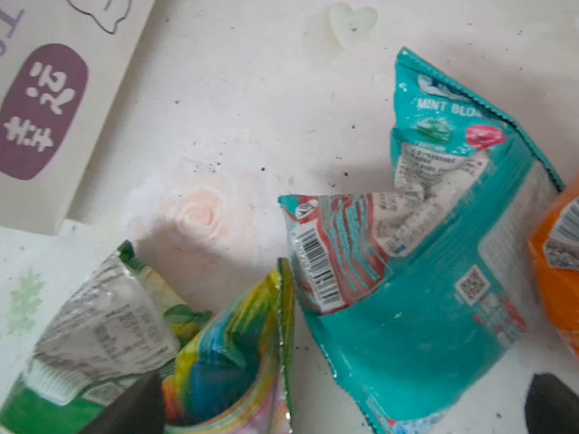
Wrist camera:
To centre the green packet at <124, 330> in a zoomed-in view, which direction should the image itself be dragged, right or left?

right

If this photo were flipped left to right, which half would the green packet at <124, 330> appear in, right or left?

right

